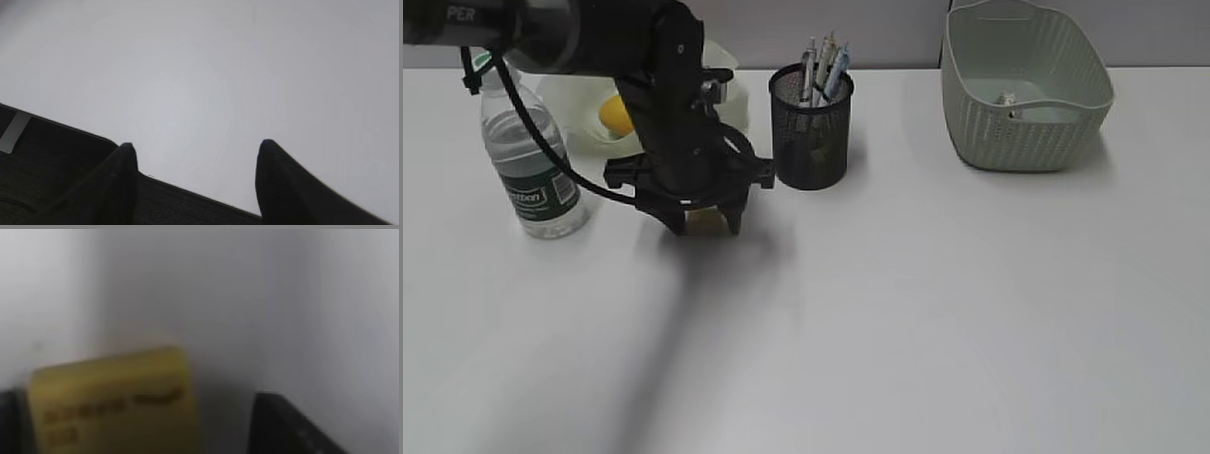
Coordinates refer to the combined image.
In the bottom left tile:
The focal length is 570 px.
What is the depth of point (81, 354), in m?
0.128
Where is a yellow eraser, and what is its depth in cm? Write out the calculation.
Pixel: (115, 414)
Edge pixels: (34, 428), (196, 401)
Size in the image = sqrt((196 - 34)^2 + (428 - 401)^2) = 164 px
Real size: about 3.3 cm
Depth = focal length * real size / size in the image = 570 * 3.3 / 164 = 11.5 cm
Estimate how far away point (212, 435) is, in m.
0.131
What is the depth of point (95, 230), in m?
0.126
